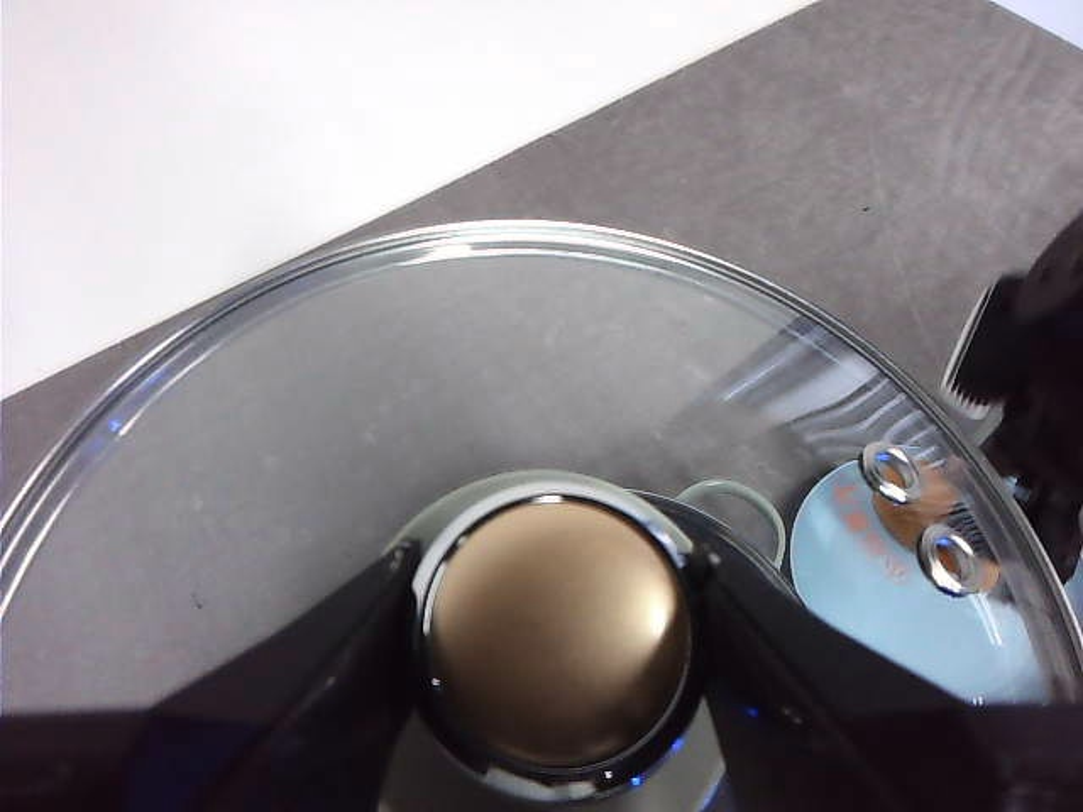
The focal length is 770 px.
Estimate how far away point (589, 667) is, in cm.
10.3
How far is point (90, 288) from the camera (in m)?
0.650
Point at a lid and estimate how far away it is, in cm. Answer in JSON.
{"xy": [374, 376], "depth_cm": 61.2}
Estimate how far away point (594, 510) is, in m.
0.112
